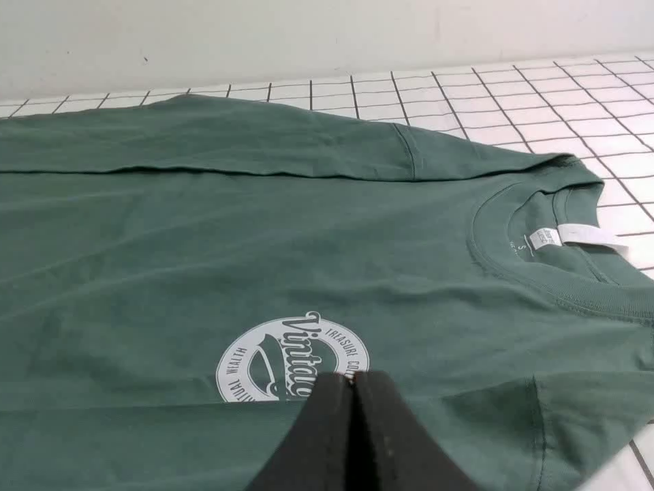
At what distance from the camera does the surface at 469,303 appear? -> approximately 13.4 in
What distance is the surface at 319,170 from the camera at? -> approximately 19.9 in
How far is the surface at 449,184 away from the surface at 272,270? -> approximately 6.1 in
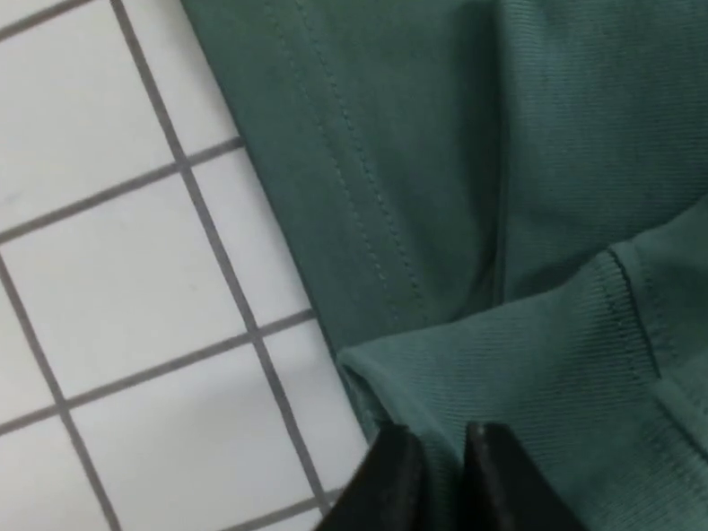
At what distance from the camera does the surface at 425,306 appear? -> approximately 6.6 in
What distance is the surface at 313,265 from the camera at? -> approximately 6.7 in
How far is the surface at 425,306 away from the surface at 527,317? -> approximately 0.8 in
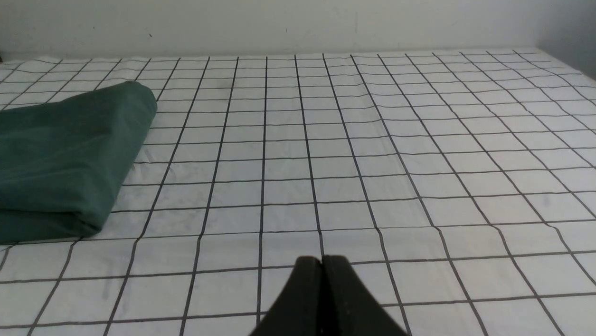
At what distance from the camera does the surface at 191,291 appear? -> approximately 12.1 in
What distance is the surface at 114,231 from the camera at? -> approximately 14.4 in
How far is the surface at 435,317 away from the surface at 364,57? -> approximately 22.0 in
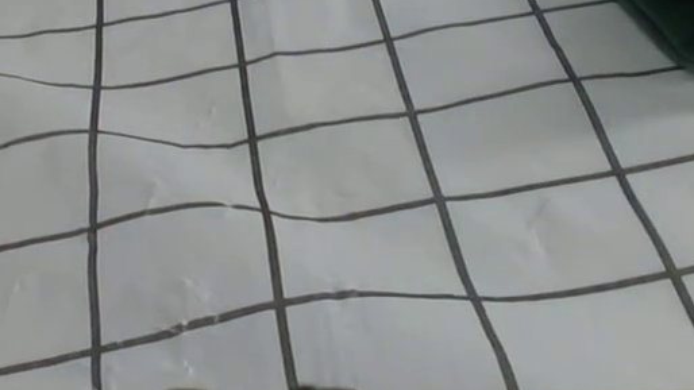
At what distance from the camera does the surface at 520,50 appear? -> approximately 14.4 in
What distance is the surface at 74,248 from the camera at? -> approximately 12.4 in
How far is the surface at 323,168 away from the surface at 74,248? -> approximately 2.8 in
